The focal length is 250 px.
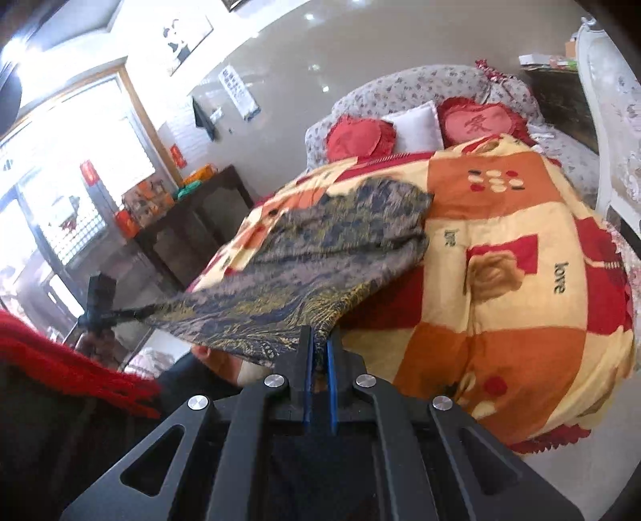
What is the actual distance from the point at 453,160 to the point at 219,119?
6.629ft

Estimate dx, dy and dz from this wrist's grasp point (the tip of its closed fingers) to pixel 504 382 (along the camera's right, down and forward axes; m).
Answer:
(0.220, 0.100, 0.082)

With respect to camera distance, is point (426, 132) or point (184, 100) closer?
point (426, 132)

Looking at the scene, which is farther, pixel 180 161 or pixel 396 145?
pixel 180 161

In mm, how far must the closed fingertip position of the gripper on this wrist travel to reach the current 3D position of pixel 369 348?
196

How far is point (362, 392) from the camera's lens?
0.245ft

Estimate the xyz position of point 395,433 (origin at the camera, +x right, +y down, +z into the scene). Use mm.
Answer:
(21, 47, 57)

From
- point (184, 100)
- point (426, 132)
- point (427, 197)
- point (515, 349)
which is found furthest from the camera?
point (184, 100)

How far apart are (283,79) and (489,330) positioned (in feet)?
6.091

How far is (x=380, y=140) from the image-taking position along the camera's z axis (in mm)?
946

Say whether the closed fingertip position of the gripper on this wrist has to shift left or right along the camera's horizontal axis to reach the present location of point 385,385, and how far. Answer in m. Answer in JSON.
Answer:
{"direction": "right", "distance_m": 0.021}

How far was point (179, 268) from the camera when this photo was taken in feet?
7.533

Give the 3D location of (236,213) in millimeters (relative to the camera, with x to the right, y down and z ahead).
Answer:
(-866, -578, 2387)

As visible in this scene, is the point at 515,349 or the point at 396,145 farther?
the point at 396,145

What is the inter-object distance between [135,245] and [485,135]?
113.49 inches

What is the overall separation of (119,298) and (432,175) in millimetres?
2696

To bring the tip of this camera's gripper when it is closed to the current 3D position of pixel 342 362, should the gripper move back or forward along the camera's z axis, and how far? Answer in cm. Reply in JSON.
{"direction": "back", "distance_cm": 3.7}

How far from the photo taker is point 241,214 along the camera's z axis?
7.800 feet

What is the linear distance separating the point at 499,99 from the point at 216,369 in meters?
1.478

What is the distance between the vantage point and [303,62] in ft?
4.008

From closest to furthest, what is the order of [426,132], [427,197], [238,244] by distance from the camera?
1. [427,197]
2. [238,244]
3. [426,132]

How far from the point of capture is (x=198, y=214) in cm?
244.2

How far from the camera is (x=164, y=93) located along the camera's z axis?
1664 mm

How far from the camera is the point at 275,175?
1.983 m

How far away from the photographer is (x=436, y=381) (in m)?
0.257

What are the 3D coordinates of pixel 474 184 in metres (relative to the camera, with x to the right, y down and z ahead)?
(0.340, -0.189, 0.448)

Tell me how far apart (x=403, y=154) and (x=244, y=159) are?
5.576 feet
